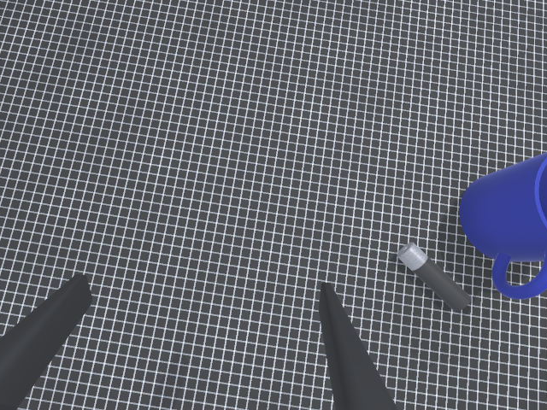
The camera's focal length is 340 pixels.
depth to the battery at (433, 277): 29 centimetres
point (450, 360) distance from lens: 30 centimetres
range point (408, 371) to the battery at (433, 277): 8 centimetres
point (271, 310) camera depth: 29 centimetres
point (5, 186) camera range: 29 centimetres
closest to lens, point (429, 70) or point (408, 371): point (408, 371)
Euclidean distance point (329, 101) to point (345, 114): 2 centimetres
